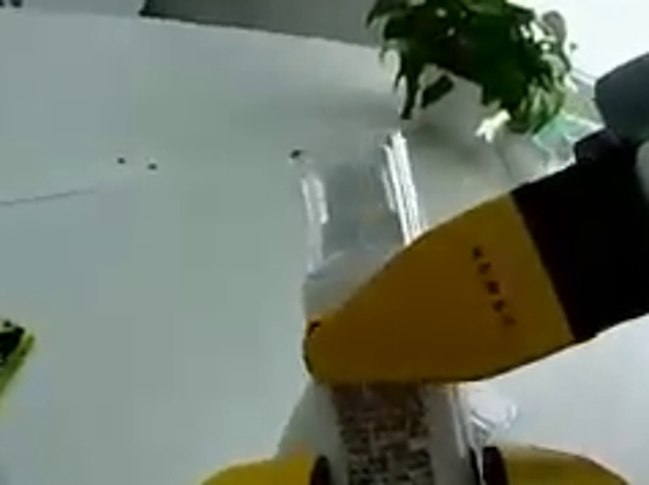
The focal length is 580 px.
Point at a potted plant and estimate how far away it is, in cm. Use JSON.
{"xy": [475, 53], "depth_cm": 96.5}
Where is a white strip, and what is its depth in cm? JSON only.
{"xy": [31, 186], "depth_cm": 42.3}
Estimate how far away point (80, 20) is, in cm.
87.6
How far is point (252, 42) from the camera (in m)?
1.189
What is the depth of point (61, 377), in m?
0.280
